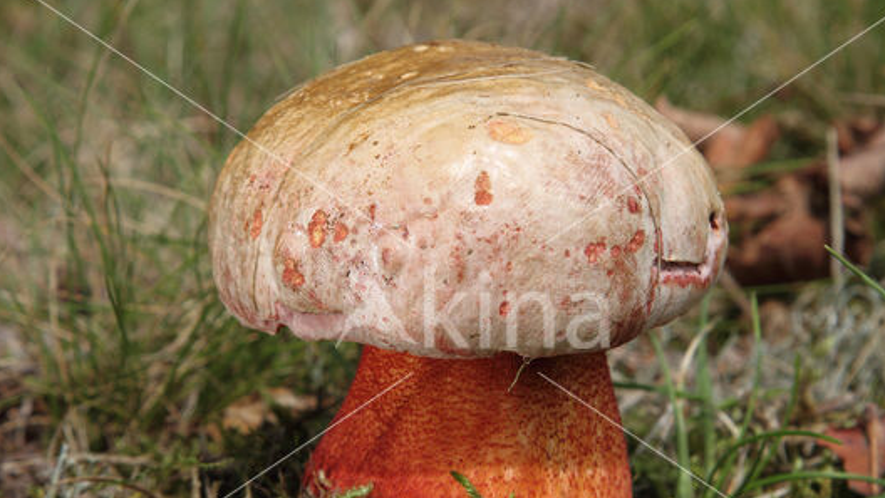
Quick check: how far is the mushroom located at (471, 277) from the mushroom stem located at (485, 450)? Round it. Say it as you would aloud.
Five centimetres
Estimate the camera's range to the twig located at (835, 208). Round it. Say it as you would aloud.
Thirty-nine centimetres
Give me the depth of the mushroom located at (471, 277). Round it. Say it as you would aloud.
Twenty-three centimetres
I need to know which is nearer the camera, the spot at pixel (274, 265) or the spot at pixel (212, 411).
The spot at pixel (274, 265)
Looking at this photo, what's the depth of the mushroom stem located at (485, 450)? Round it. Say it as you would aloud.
Twenty-six centimetres
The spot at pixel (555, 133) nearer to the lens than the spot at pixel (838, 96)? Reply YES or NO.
YES
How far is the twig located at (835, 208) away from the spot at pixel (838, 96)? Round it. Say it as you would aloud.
Nine centimetres
